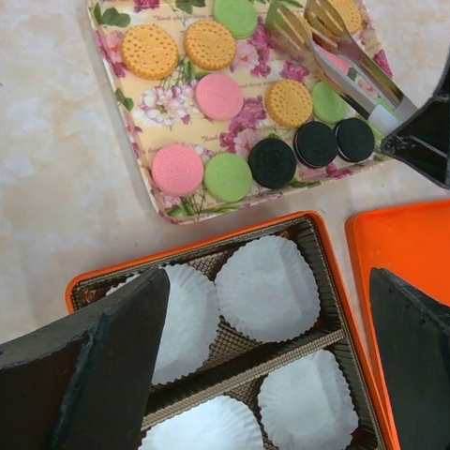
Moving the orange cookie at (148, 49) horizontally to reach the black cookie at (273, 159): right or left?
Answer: right
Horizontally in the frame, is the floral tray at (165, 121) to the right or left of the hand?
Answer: left
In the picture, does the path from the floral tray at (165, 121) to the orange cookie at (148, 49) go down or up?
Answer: up
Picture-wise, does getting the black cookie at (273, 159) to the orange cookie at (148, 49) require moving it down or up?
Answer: up
